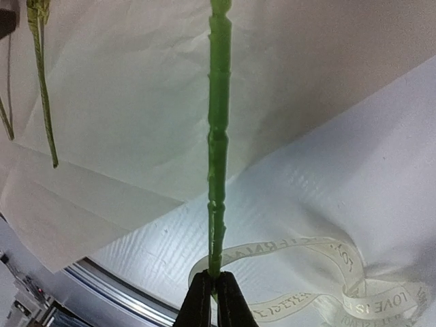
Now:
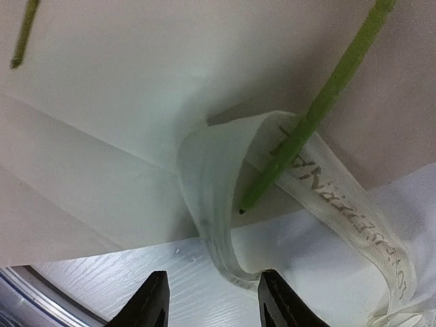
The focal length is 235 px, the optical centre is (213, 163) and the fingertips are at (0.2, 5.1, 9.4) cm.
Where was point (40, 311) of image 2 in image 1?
[115, 304]
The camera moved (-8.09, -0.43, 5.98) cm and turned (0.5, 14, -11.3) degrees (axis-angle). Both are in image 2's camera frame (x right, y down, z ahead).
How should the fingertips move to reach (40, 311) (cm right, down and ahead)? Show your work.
In image 1: (115, 304)
Lens distortion: too large to triangulate
Depth by eye ≈ 19.2 cm
Right of the camera ≈ -21.0 cm
Down from the camera ≈ 18.0 cm
From the fingertips = (right, down, depth) − fingertips = (-21.0, 18.0, 19.2) − (0.2, 5.1, 9.4) = (-21.2, 12.9, 9.8) cm
Between the fingers? no
